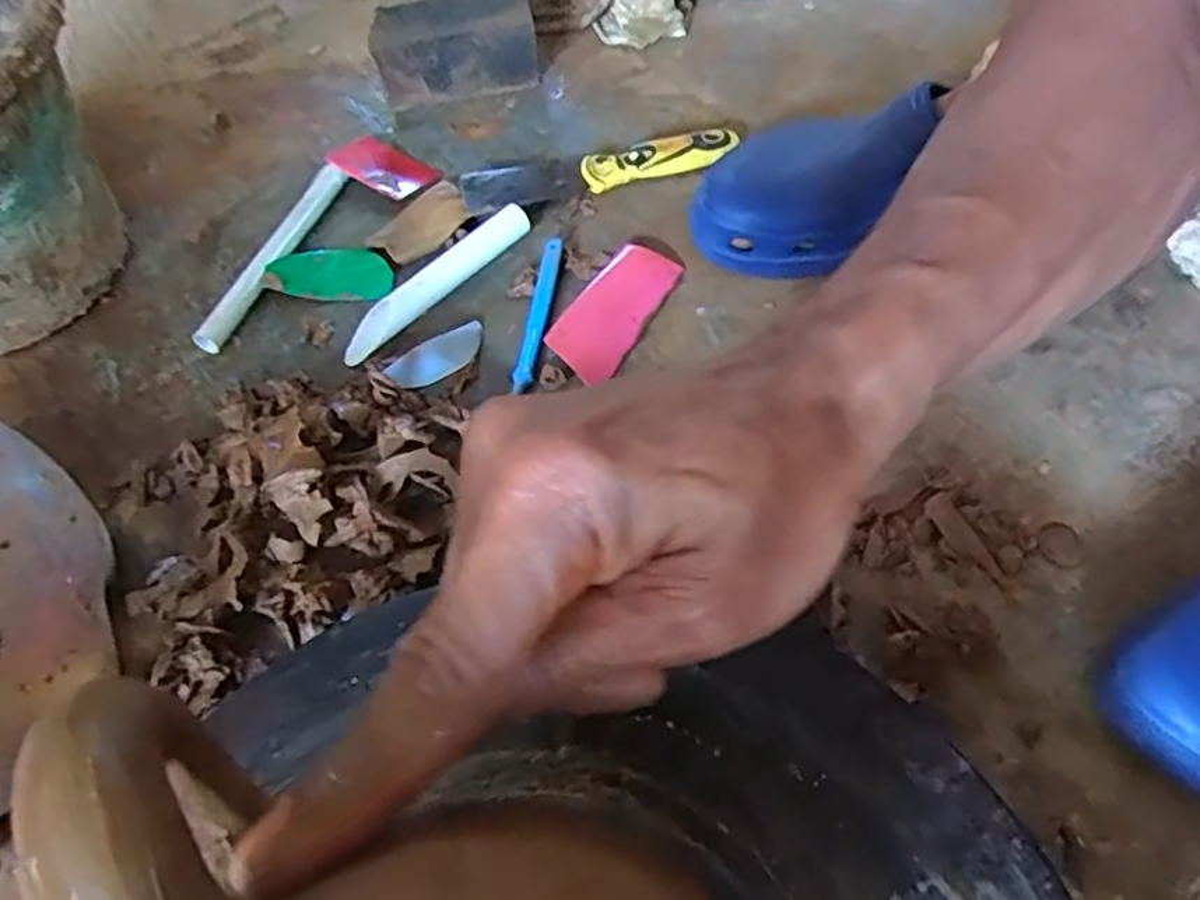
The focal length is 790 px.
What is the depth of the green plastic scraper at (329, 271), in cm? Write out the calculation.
Endpoints: (264, 275), (396, 275)
Physical size ≈ 8.8 cm
Apparent size = 396 − 264 = 132 px
Depth = focal length × physical size ÷ apparent size = 790 × 8.8 ÷ 132 = 52.7 cm
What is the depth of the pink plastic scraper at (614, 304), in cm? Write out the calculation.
Endpoints: (655, 249), (570, 368)
Physical size ≈ 9.2 cm
Apparent size = √((655 − 570)² + (368 − 249)²) = 146 px
Depth = focal length × physical size ÷ apparent size = 790 × 9.2 ÷ 146 = 49.8 cm
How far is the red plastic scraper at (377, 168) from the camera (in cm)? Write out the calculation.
Endpoints: (326, 156), (442, 177)
Physical size ≈ 8.5 cm
Apparent size = √((442 − 326)² + (177 − 156)²) = 118 px
Depth = focal length × physical size ÷ apparent size = 790 × 8.5 ÷ 118 = 56.9 cm
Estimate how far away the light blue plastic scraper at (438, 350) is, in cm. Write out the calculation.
Endpoints: (384, 376), (482, 327)
Physical size ≈ 6.6 cm
Apparent size = √((482 − 384)² + (376 − 327)²) = 110 px
Depth = focal length × physical size ÷ apparent size = 790 × 6.6 ÷ 110 = 47.4 cm
